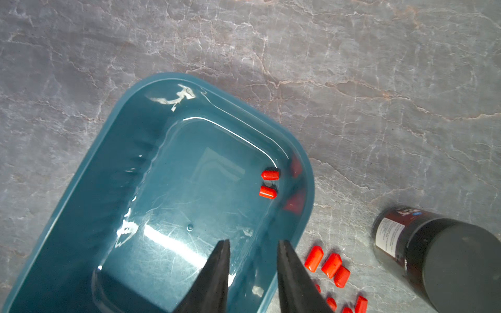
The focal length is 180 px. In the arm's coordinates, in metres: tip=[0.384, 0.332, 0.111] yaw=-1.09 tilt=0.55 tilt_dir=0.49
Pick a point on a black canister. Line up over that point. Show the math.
Black canister: at (441, 253)
Going straight down, the gripper lands at: (253, 211)
Gap right in the image ≈ 0.141 m
Gap up in the image ≈ -0.015 m
Image right, in the arm's axes = (cos(yaw), sin(yaw)) = (cos(-1.09), sin(-1.09)) = (0.462, -0.887)
Image up, in the arm's axes = (-sin(yaw), cos(yaw)) = (0.887, 0.462)
Move = gap right × image right + gap up × image up = 0.141 × (0.462, -0.887) + (-0.015) × (0.887, 0.462) = (0.052, -0.132) m
New position = tip + move = (0.384, 0.332) + (0.052, -0.132) = (0.436, 0.200) m
Distance to move = √(0.052² + (-0.132)²) = 0.142 m
Lined up before moving (within 0.02 m)? 0.142 ≥ 0.02, so no
